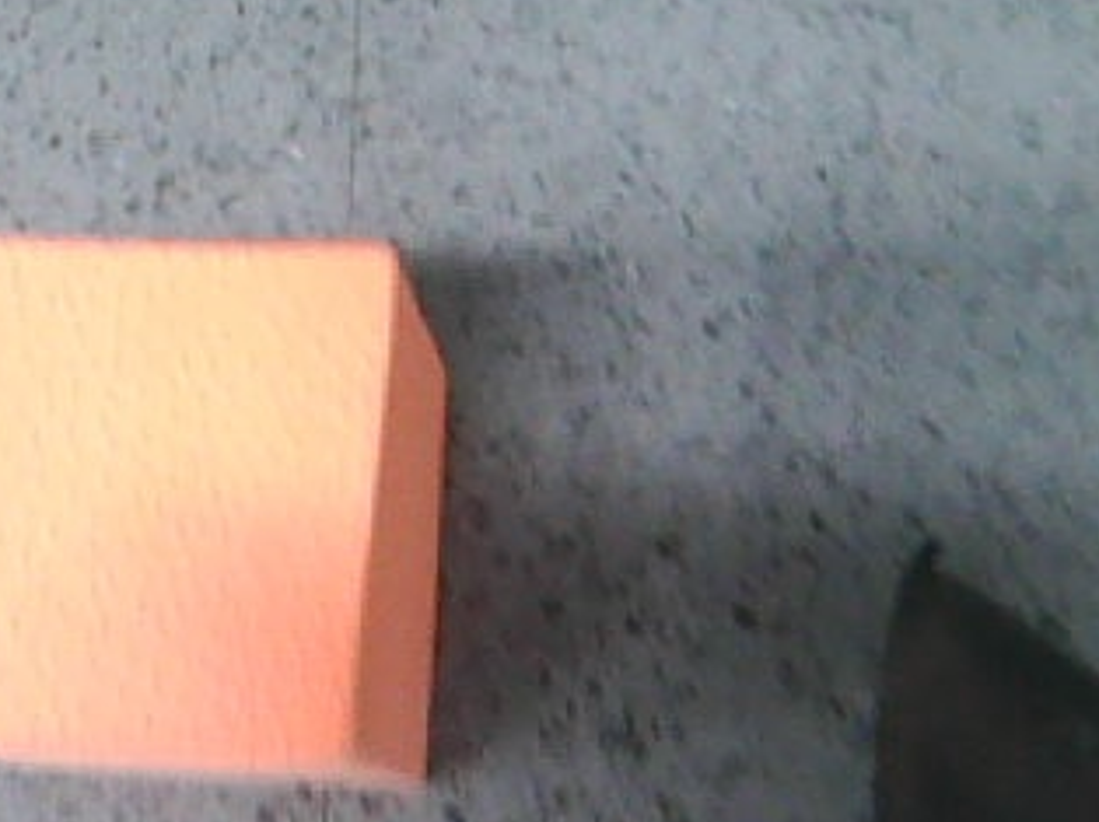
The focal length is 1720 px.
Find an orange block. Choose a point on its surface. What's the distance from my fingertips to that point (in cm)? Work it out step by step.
Where the fingertips would meet: pixel (376, 725), depth ≈ 11.7 cm
Orange block: pixel (159, 554), depth ≈ 20.1 cm
Forward = object depth − fingertip depth = 20.1 − 11.7 = 8.4 cm
Right of the fingertips ≈ -2.3 cm
Down from the fingertips ≈ 0.3 cm
Distance = √(forward² + right² + down²) = √(8.4² + (-2.3)² + 0.3²) = 8.7 cm
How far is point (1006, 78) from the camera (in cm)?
27.0
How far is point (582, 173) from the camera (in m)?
0.275
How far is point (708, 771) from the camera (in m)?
0.242
